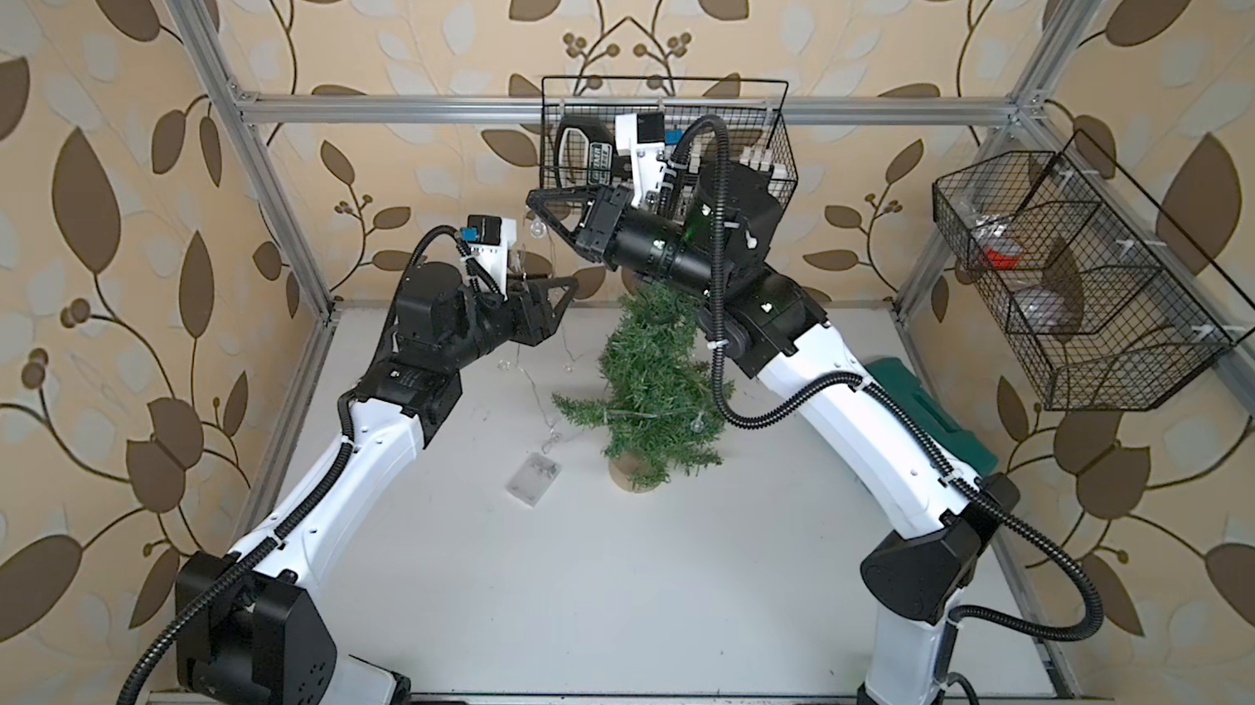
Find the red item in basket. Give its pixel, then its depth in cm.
(1002, 261), 83.6 cm
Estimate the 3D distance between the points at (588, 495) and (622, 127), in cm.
58.9
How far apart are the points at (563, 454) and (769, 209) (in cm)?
63.1
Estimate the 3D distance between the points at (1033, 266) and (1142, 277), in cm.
15.6
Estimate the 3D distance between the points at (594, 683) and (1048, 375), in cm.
64.4
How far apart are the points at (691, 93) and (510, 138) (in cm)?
29.1
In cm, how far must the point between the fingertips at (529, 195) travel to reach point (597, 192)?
7.4
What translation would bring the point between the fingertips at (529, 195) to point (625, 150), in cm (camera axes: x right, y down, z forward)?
9.2, -3.2, -3.3
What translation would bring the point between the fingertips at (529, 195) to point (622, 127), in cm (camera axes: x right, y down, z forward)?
9.0, -5.4, -3.3
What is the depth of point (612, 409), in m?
0.811
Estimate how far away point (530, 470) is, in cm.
99.0
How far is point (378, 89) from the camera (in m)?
0.931
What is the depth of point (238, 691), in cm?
43.4
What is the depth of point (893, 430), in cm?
48.5
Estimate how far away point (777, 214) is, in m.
0.483
